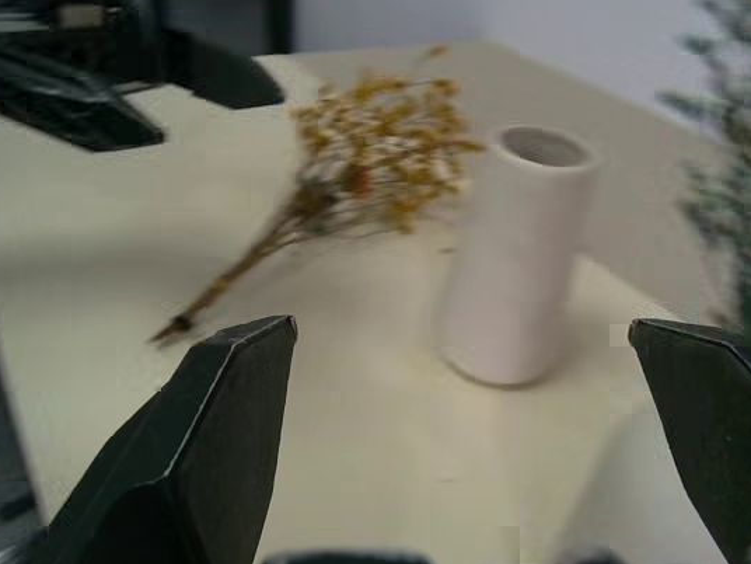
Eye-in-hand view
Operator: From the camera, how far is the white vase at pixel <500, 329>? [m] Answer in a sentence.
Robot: From where the picture was taken, the white vase at pixel <500, 329> is about 0.314 m away.
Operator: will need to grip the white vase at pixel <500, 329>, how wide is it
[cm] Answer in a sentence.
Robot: To grasp the white vase at pixel <500, 329>, the gripper must open about 6.7 cm.
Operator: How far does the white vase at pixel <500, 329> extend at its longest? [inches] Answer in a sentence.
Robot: At full length, the white vase at pixel <500, 329> measures close to 5.8 in.
